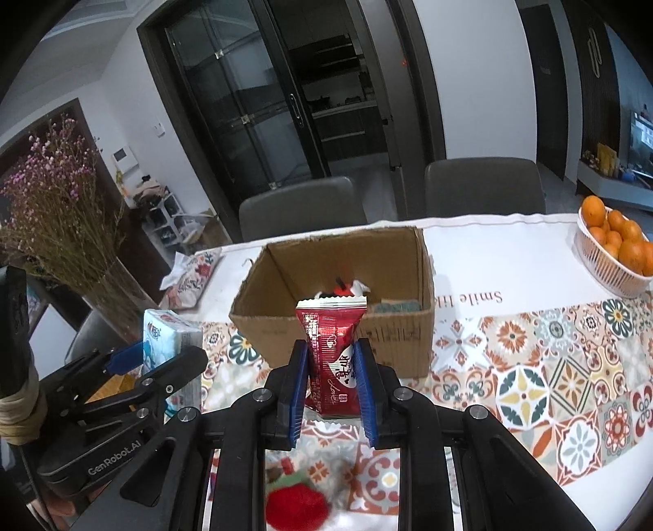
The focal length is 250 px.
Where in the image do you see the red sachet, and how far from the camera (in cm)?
[333,347], 11.1 cm

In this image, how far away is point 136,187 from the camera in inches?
55.83

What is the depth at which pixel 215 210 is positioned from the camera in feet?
5.428

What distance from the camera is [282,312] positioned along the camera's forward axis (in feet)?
1.352

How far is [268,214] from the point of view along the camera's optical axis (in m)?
0.690

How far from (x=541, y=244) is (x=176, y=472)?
0.633 metres

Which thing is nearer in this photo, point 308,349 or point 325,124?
point 308,349

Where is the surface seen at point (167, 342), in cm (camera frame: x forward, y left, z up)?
(12.8, 10.0, -3.7)

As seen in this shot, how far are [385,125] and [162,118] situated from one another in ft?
4.807

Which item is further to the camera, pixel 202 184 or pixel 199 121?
pixel 202 184

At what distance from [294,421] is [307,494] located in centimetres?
22.8

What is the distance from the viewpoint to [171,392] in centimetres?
10.8

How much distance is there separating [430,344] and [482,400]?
5.13 inches

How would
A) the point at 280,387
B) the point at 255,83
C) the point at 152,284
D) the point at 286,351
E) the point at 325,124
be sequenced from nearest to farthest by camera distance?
the point at 280,387, the point at 286,351, the point at 255,83, the point at 152,284, the point at 325,124

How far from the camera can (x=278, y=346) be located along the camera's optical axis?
0.305 metres

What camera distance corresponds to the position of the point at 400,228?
12.58 inches

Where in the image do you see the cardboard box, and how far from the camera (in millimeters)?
(408, 327), 229 millimeters

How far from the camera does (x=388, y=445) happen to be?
6.4cm

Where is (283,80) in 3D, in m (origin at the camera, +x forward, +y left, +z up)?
(1.029, 0.253, 1.093)
